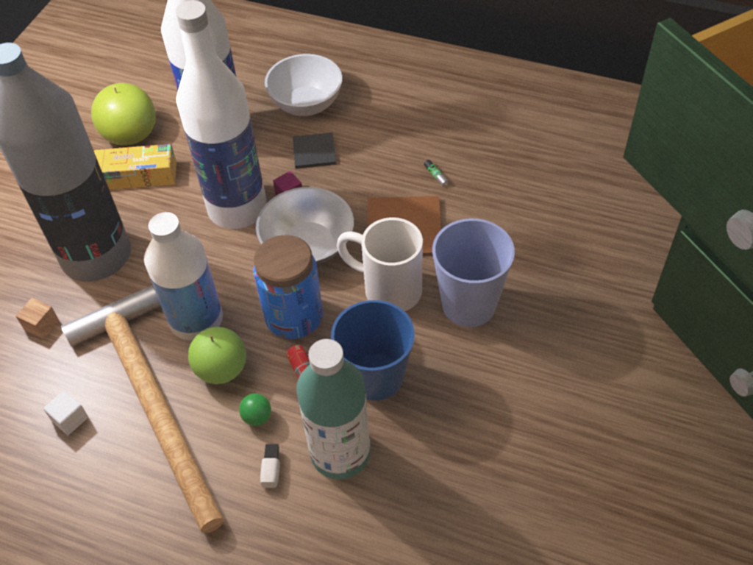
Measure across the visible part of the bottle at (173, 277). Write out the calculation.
Real span ≈ 6.2 cm
Edges: (153, 285), (208, 264)
Span in the image = √((208 - 153)² + (285 - 264)²) = 59 px
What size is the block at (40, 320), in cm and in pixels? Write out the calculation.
Real span ≈ 3.9 cm
Edges: (24, 306), (51, 329)
Span in the image = √((51 - 24)² + (329 - 306)²) = 35 px
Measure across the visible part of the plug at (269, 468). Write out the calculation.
Real span ≈ 4.5 cm
Edges: (268, 487), (272, 444)
Span in the image = √((272 - 268)² + (487 - 444)²) = 43 px
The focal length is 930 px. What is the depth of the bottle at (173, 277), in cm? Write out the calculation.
Distance from the camera = focal length × real span / span in the image = 930 × 6.2 / 59 = 97.7 cm
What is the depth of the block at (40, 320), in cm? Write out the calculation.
Distance from the camera = focal length × real span / span in the image = 930 × 3.9 / 35 = 103.6 cm
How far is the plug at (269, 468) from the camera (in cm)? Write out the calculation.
Distance from the camera = focal length × real span / span in the image = 930 × 4.5 / 43 = 97.3 cm
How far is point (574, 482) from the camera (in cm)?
94.5
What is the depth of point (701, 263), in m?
0.932
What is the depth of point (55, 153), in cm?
95.2
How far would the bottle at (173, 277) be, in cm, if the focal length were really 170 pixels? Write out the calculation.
Distance from the camera = focal length × real span / span in the image = 170 × 6.2 / 59 = 17.9 cm
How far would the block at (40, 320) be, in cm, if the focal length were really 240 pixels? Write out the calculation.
Distance from the camera = focal length × real span / span in the image = 240 × 3.9 / 35 = 26.7 cm
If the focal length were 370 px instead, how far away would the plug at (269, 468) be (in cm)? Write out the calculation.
Distance from the camera = focal length × real span / span in the image = 370 × 4.5 / 43 = 38.7 cm
